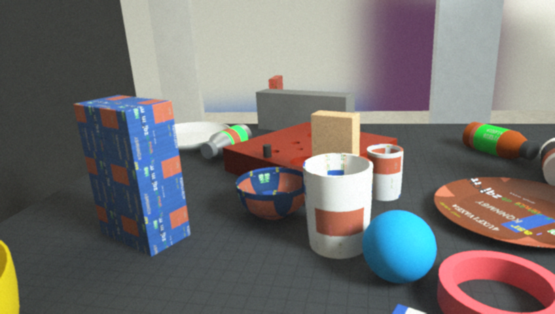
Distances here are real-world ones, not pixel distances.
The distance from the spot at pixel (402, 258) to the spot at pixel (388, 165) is 20.5 cm.
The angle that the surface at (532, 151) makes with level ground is 90°.
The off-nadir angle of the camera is 71°.
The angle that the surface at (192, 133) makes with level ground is 2°.
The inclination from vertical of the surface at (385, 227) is 53°.
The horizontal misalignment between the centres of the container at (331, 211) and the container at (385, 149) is 15.0 cm.
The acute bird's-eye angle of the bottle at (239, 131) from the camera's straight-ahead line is 33°.
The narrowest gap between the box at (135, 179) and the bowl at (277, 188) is 6.6 cm.
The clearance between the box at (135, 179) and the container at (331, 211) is 14.3 cm.
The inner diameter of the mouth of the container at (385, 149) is 4.2 cm.
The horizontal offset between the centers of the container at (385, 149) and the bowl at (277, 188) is 16.1 cm.
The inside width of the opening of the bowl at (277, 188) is 9.3 cm.
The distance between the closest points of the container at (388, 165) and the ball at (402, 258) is 13.8 cm.
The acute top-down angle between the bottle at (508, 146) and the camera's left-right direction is 67°.
